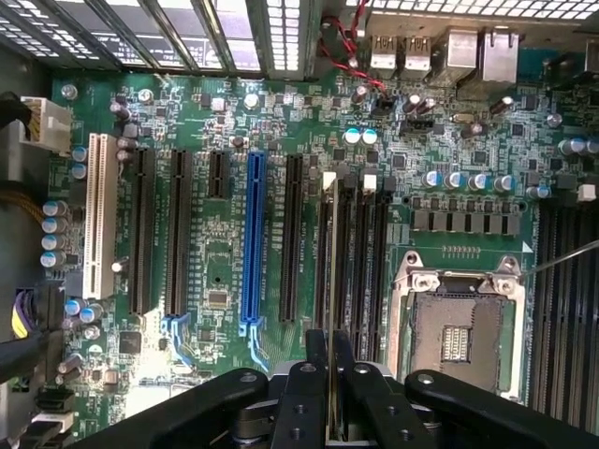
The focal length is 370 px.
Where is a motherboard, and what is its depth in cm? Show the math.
Pixel: (231, 187)
Endpoints: (45, 256), (537, 233)
Span in the image = sqrt((537 - 45)^2 + (256 - 233)^2) = 493 px
Actual span: about 27.1 cm
Depth = focal length * actual span / span in the image = 370 * 27.1 / 493 = 20.3 cm
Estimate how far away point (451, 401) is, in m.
0.090
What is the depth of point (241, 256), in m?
0.206
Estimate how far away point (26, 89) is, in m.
0.191
